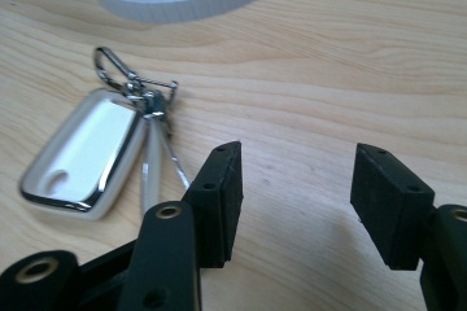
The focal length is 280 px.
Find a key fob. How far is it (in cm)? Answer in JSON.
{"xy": [75, 176], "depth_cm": 12.5}
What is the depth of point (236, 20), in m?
0.196
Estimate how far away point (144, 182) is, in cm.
13.4
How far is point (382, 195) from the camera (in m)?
0.080
